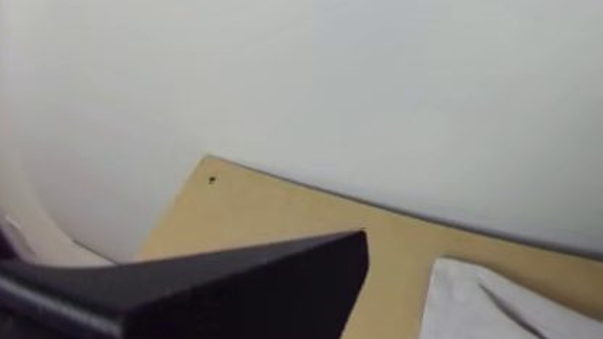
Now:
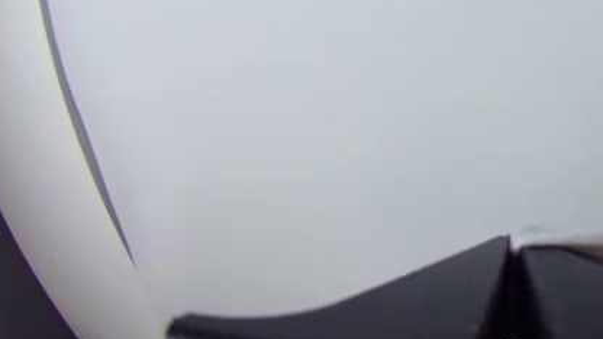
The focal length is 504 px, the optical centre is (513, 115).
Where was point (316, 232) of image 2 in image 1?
[175, 44]
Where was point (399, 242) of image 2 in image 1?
[270, 71]
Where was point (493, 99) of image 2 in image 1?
out of view
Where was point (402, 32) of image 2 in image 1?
out of view
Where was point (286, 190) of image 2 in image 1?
out of view
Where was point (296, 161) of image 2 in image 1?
out of view
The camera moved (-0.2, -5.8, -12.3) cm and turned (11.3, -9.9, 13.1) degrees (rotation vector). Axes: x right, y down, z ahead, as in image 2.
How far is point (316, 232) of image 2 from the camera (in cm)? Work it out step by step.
In image 1: (175, 44)
Lens distortion: too large to triangulate
Depth by eye ≈ 53.0 cm
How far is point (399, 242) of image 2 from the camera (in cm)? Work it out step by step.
In image 1: (270, 71)
Lens distortion: too large to triangulate
Depth by eye ≈ 51.6 cm
